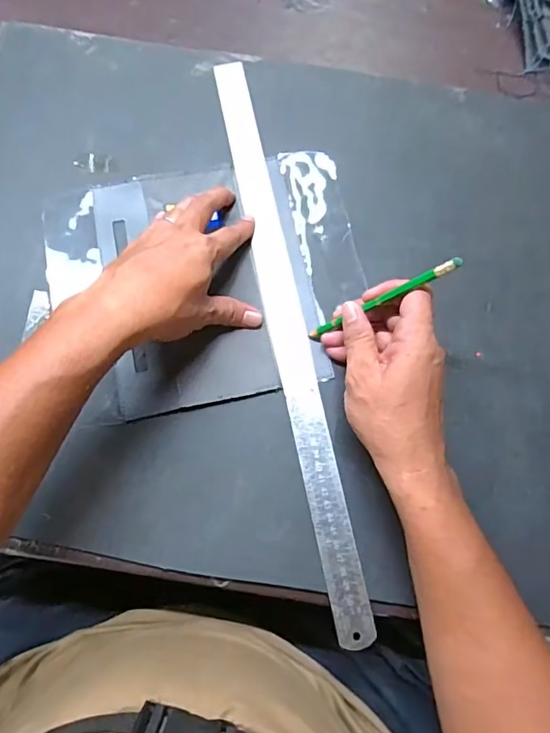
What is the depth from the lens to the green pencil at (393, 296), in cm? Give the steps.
Edges: (309, 338), (462, 259)
Real size across the view ~ 12.9 cm
Size in pixels = sqrt((462 - 309)**2 + (338 - 259)**2) = 172 px
Focal length ~ 500 px
Depth = focal length * real size / size in pixels = 500 * 12.9 / 172 = 37.5 cm
